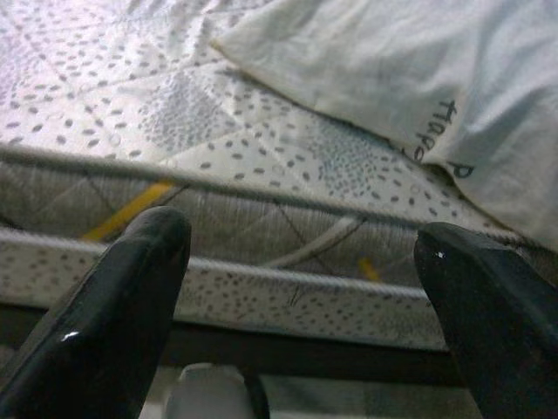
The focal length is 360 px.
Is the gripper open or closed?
Open
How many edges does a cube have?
12 edges
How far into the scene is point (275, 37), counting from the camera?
307 mm
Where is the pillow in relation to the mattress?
The pillow is on top of the mattress.
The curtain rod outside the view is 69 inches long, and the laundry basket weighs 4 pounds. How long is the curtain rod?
69 inches
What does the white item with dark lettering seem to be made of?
Fabric
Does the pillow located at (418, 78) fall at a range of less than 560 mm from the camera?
Yes
